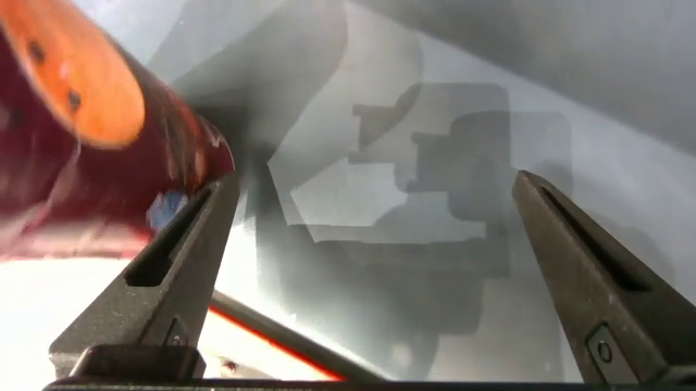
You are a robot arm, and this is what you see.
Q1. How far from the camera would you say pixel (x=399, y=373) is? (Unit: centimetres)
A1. I'd say 13.1 centimetres.

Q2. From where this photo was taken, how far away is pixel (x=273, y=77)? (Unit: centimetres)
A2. The depth is 15.3 centimetres.

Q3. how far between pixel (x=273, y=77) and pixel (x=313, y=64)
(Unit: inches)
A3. 0.7 inches or so.

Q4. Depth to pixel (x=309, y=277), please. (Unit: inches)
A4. 5.4 inches or so.

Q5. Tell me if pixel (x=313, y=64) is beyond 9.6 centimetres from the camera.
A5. yes

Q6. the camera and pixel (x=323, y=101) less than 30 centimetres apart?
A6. yes

